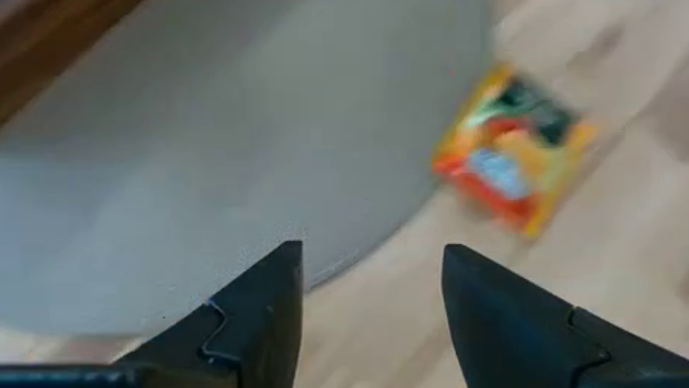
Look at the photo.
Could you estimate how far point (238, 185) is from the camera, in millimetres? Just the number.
234
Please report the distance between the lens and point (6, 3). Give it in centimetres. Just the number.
19
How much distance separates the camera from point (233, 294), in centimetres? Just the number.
8
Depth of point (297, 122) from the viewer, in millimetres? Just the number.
247
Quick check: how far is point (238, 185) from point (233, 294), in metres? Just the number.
0.16
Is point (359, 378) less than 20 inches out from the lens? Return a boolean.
true
